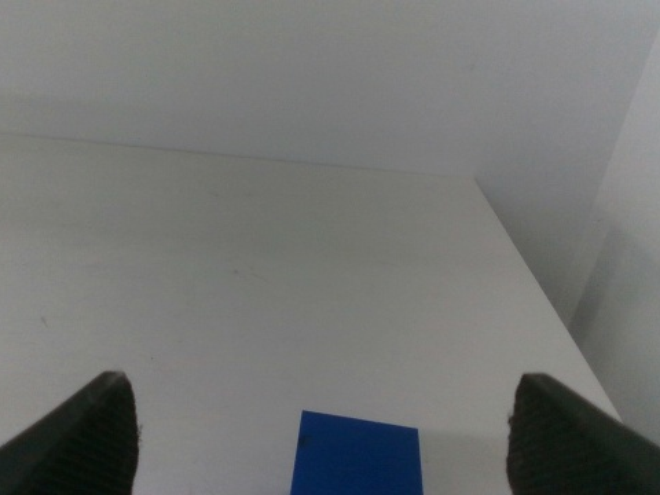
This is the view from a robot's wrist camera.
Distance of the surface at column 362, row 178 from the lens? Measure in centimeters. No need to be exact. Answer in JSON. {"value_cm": 64}
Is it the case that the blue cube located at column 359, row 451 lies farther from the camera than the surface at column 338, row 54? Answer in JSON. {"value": false}
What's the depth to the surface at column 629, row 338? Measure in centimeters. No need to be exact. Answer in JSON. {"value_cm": 61}
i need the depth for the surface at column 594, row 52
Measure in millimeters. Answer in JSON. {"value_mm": 616}
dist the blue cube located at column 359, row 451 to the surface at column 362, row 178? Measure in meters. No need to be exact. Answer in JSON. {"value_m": 0.42}
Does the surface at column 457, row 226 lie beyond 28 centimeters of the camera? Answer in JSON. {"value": true}
